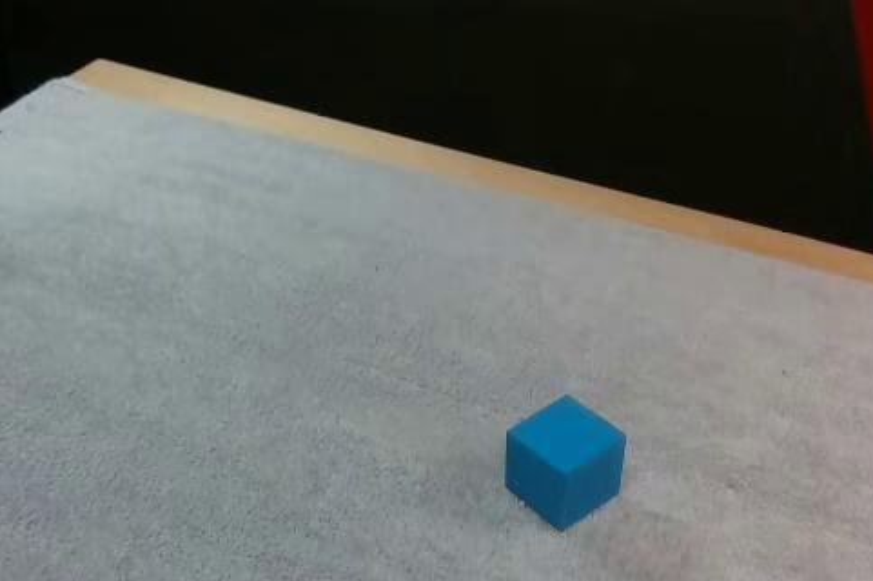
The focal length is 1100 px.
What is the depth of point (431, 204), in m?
0.751
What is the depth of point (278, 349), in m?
0.650
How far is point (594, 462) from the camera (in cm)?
51.6
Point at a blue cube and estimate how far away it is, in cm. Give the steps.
Location: (565, 452)
Endpoints: (521, 422), (611, 498)
Apparent size = √((611 − 521)² + (498 − 422)²) = 118 px
Real size ≈ 5.8 cm
Depth = focal length × real size / apparent size = 1100 × 5.8 / 118 = 54.1 cm
